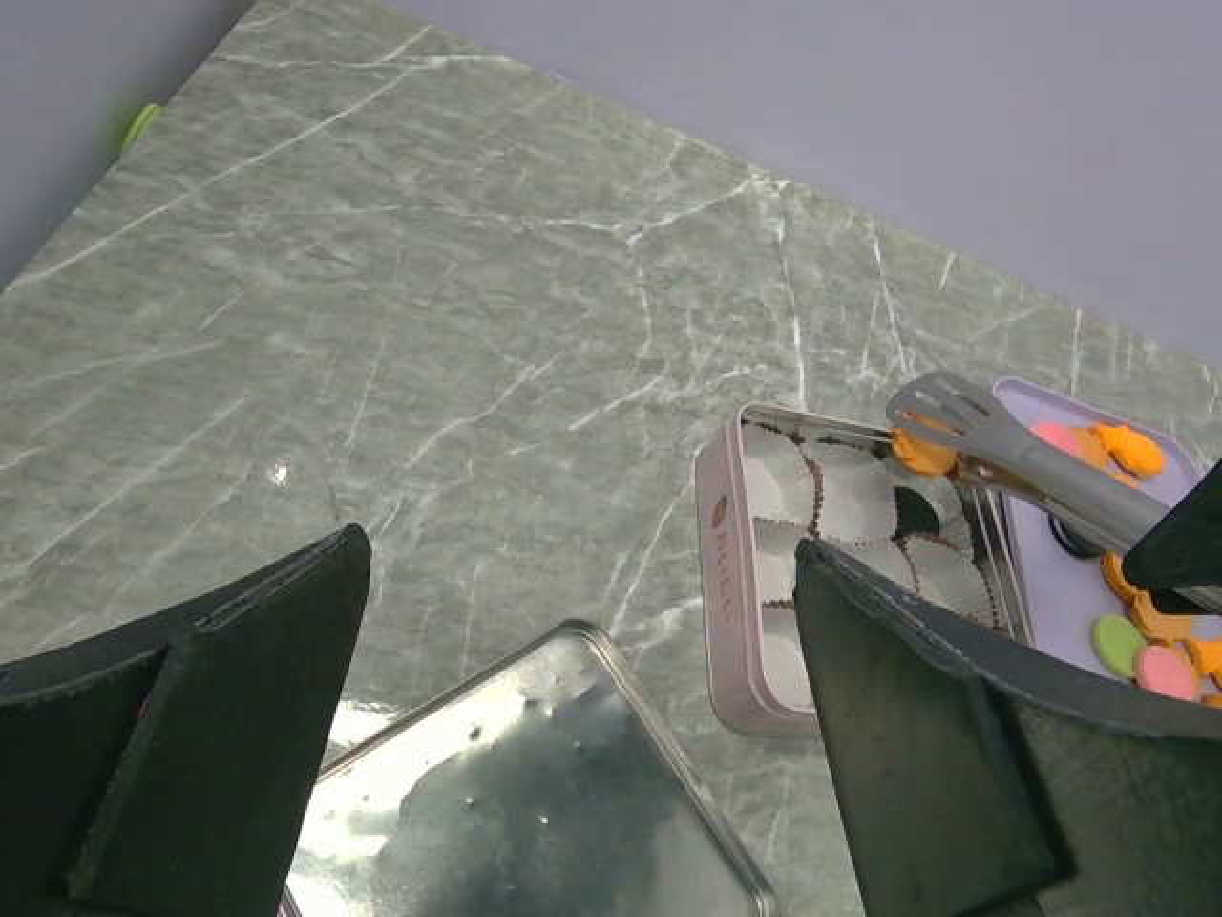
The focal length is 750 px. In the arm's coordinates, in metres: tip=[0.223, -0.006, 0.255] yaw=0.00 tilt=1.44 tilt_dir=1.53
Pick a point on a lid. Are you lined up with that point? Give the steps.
Lid: pixel (537, 791)
Going straight down, the gripper lands at: (416, 760)
Offset right in the picture ≈ 0.059 m
Offset up in the picture ≈ -0.010 m
Picture right, in the arm's axes = (cos(yaw), sin(yaw)) = (cos(0.00), sin(0.00)) = (1.000, 0.000)
Picture up, in the arm's axes = (-sin(yaw), cos(yaw)) = (0.000, 1.000)
Move = offset right * picture right + offset up * picture up = 0.059 * (1.000, 0.000) + (-0.010) * (0.000, 1.000) = (0.059, -0.010) m
Target = tip + move = (0.223, -0.006) + (0.059, -0.010) = (0.282, -0.016) m
Distance to move = sqrt(0.059^2 + (-0.010)^2) = 0.060 m
Lined up (within 0.02 m)? 0.060 >= 0.02, so no
